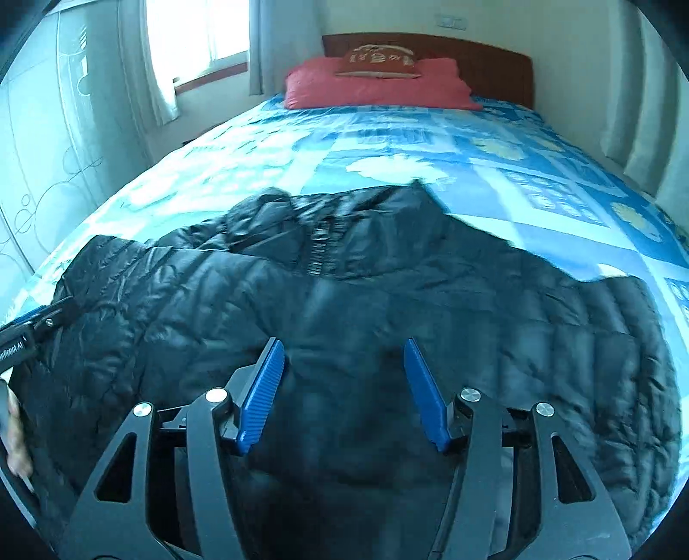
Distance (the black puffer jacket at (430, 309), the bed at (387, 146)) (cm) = 37.9
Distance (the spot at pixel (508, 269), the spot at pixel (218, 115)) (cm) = 184.6
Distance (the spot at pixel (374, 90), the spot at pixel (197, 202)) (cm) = 82.8
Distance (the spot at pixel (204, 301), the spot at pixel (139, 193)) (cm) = 48.1
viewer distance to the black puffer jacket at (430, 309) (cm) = 15.0
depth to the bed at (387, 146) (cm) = 42.9
